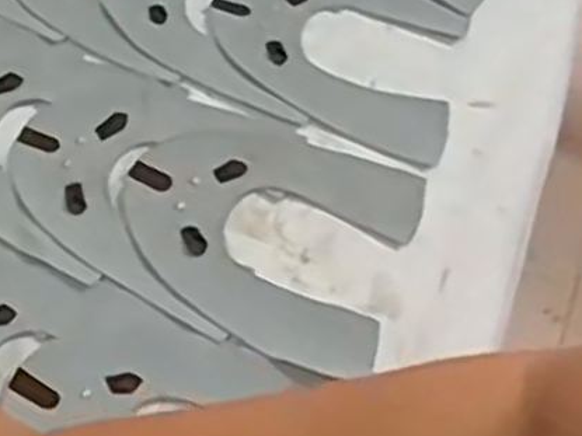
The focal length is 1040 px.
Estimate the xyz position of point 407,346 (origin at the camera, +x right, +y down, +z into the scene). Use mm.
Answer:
(60, 70, 604)

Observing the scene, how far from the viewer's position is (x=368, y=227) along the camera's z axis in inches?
25.18

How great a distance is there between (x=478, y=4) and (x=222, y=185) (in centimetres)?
23.5

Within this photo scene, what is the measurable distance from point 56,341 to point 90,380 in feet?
0.09

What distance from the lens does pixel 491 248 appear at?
0.64 m

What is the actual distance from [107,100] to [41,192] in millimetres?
81

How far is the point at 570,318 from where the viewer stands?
1.57 metres

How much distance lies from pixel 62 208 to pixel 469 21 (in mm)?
310

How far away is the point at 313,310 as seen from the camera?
0.60 meters

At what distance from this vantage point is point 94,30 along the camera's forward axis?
672 millimetres

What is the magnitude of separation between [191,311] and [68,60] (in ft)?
0.63

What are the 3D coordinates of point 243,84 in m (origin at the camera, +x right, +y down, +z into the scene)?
(-0.031, -0.085, 0.672)

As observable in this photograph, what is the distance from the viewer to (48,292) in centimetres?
56.9

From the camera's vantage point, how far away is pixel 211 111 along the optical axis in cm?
65.8

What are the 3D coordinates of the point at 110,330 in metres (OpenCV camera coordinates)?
(-0.099, 0.062, 0.567)

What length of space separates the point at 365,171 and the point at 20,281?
0.22m

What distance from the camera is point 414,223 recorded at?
0.65 m

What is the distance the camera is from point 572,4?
0.75 metres
